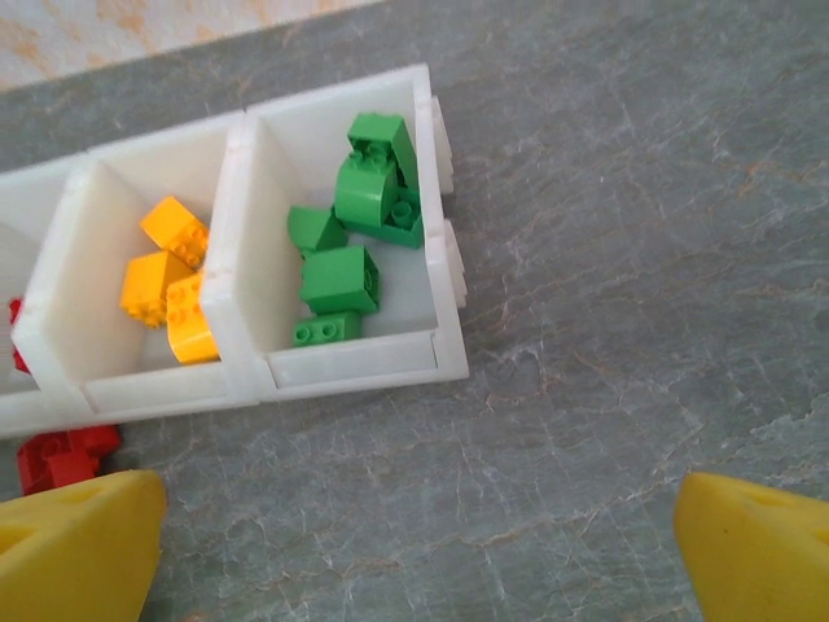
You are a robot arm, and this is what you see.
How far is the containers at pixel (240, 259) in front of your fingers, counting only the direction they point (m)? 0.186
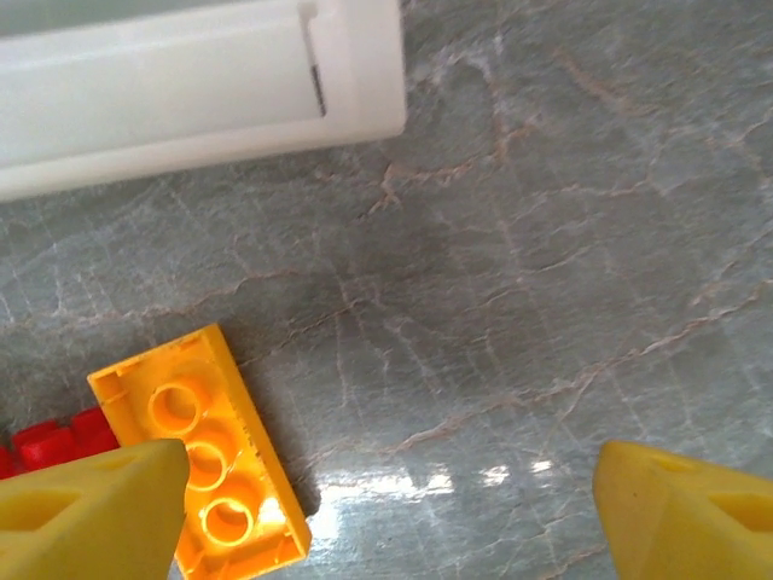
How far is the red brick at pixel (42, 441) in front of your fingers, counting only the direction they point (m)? 0.023
